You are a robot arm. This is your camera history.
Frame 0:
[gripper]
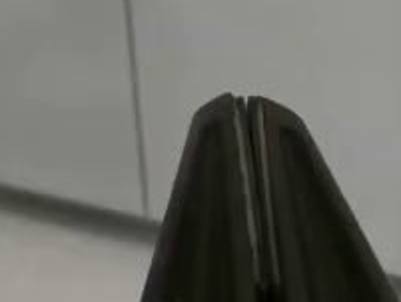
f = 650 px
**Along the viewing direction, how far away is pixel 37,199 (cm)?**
approx. 94 cm

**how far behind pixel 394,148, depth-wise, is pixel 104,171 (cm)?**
approx. 17 cm

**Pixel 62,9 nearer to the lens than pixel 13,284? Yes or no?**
yes

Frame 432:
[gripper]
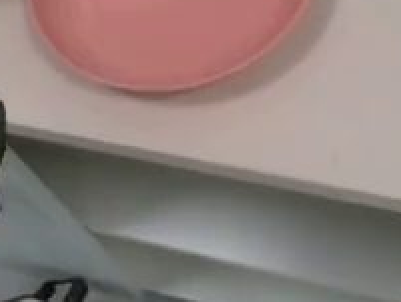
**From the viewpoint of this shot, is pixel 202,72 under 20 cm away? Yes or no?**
no

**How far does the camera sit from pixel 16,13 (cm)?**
approx. 43 cm

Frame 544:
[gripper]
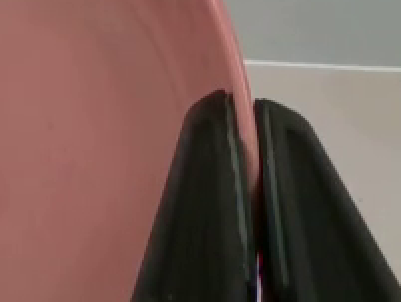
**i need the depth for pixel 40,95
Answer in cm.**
approx. 17 cm

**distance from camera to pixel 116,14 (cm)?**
approx. 15 cm

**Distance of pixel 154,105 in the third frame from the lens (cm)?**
approx. 15 cm

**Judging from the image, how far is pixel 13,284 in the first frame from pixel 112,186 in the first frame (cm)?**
approx. 21 cm

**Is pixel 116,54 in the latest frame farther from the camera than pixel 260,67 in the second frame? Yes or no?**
no

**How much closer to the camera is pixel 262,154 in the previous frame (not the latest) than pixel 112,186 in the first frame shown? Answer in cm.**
42 cm

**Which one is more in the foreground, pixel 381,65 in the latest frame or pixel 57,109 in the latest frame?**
pixel 57,109 in the latest frame

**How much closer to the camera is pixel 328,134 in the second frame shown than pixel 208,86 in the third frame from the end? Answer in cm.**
23 cm

